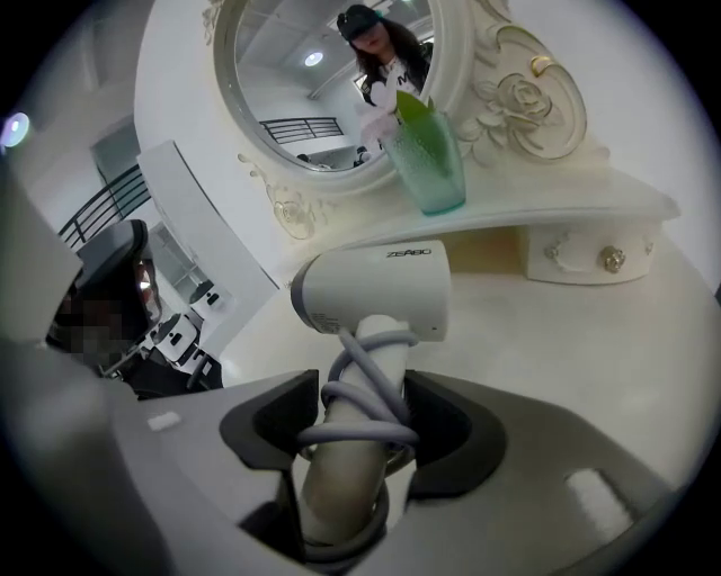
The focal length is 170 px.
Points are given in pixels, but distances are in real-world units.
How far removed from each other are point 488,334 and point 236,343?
1.994ft

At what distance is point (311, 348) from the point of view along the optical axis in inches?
9.77

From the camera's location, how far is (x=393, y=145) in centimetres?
14.2

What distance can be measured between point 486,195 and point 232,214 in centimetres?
95.5

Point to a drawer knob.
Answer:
(612, 261)

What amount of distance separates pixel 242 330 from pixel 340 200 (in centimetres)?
51.4

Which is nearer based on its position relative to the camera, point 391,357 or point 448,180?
point 391,357

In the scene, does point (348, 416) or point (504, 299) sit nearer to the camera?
point (348, 416)

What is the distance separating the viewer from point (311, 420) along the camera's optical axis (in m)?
0.079

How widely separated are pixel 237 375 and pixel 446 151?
1.692 feet

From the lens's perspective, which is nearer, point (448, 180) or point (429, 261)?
point (429, 261)

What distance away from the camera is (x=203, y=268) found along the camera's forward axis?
1.211m

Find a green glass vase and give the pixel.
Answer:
(429, 151)

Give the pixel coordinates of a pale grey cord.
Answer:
(364, 397)

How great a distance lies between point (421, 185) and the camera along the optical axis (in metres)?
0.160

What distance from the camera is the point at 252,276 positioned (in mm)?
948

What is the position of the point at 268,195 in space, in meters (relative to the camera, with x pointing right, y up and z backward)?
(-0.253, 0.248, -0.400)

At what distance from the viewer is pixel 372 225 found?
27.0 centimetres

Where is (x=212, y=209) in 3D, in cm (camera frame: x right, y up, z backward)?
(-86.0, 43.7, -74.5)

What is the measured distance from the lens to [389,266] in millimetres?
95
